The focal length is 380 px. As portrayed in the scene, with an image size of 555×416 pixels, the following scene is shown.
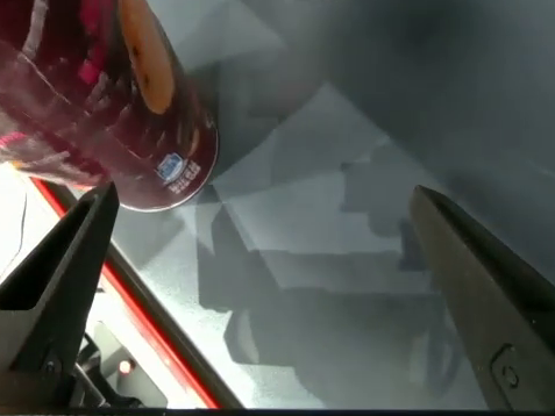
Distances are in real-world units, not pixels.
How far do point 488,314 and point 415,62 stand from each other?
0.550 feet

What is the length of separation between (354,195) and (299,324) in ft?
0.233

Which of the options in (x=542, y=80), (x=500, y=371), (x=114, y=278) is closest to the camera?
(x=500, y=371)

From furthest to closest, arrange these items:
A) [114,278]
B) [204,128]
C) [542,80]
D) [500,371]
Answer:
1. [542,80]
2. [114,278]
3. [204,128]
4. [500,371]

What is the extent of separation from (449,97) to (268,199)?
11.2 cm

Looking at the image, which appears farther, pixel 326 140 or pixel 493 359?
pixel 326 140

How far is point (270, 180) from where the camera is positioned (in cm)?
20.3

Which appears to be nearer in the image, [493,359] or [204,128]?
[493,359]

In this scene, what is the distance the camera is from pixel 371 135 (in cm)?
20.9

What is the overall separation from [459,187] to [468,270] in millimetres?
119

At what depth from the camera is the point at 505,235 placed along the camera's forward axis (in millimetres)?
199

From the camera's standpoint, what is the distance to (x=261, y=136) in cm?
20.8

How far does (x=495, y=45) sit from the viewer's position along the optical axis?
21.9cm

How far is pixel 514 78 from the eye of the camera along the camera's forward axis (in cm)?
21.6

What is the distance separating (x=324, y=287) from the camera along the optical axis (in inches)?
7.57

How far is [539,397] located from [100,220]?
0.107 m

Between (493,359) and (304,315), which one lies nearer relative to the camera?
(493,359)

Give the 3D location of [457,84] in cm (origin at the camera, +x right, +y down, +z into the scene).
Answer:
(9.6, -6.7, 21.5)

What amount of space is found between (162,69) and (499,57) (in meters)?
0.189

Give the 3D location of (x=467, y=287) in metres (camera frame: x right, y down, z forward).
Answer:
(0.046, 0.020, 0.098)

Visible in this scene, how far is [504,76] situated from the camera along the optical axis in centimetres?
21.6

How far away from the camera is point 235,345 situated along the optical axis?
186mm

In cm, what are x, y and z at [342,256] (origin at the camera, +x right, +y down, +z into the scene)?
(3.2, 2.4, 19.6)
